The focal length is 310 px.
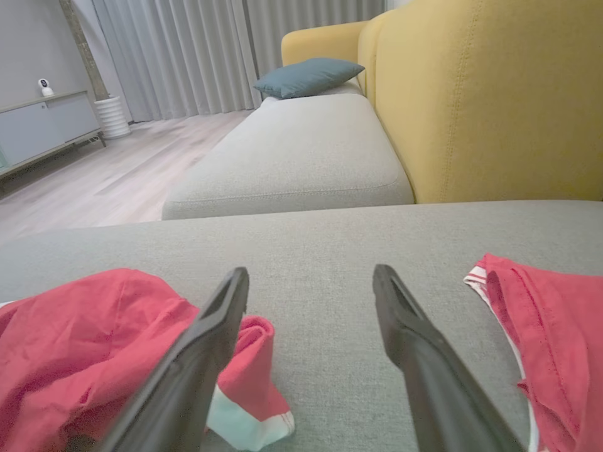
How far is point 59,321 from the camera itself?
0.219 meters

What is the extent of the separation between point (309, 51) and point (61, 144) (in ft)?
6.918

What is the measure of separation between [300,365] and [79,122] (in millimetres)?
3236

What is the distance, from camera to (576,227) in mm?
350

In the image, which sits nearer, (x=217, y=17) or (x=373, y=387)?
(x=373, y=387)

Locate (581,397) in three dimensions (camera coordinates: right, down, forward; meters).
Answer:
(0.148, 0.090, 0.148)

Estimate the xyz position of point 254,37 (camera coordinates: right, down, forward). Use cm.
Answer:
(-50.3, -200.1, 343.1)

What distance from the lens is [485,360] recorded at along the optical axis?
0.698ft

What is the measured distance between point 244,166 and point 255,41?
3.294 m

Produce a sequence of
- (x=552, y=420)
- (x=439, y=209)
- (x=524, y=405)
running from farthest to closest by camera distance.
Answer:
1. (x=439, y=209)
2. (x=524, y=405)
3. (x=552, y=420)

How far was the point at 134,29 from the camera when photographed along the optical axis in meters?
3.478

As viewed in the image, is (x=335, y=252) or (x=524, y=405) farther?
(x=335, y=252)

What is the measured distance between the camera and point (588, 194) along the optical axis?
518 mm

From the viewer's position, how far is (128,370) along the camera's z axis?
0.169 m

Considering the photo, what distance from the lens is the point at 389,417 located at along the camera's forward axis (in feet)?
0.619

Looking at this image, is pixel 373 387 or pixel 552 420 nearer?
pixel 552 420

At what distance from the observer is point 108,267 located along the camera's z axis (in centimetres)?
38.6

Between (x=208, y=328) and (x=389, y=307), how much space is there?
50mm

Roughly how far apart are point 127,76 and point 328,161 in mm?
4000

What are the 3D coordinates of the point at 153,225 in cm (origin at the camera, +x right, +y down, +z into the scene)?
(-24.0, 0.0, 50.6)

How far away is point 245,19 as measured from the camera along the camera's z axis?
3.331m

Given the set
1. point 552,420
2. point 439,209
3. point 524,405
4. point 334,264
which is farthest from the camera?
point 439,209

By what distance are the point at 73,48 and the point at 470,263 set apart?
4.040 m
